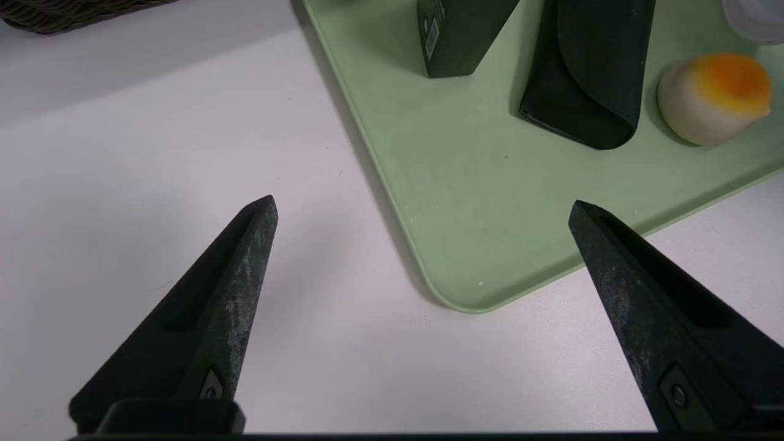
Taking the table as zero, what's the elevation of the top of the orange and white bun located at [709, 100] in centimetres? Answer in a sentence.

Measured up from the table, the highest point of the orange and white bun located at [709, 100] is at 3.7 cm.

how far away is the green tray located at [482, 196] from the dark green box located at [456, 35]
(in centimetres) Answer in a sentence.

Between the dark green box located at [456, 35] and the green tray located at [482, 196], the distance is 10.1 cm.

